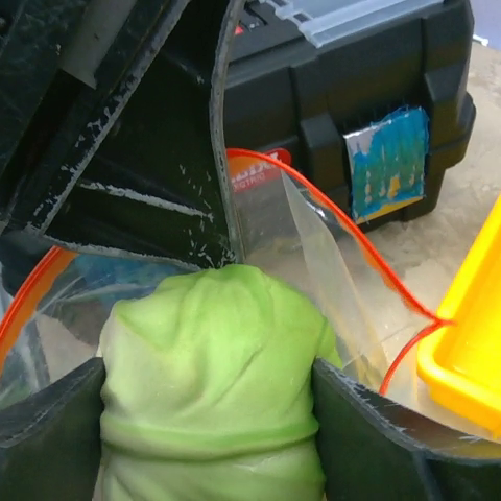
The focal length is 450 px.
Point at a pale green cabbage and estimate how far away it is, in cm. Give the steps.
Position in the image: (210, 397)
Edge pixels: (104, 382), (310, 382)
Apparent size = 310 - 104 = 206 px
True size ≈ 5.7 cm
Distance from the camera = focal length × true size / apparent size = 450 × 5.7 / 206 = 12.5 cm
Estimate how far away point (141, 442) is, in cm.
11.1
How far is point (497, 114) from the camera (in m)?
0.54
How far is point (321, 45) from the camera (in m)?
0.32
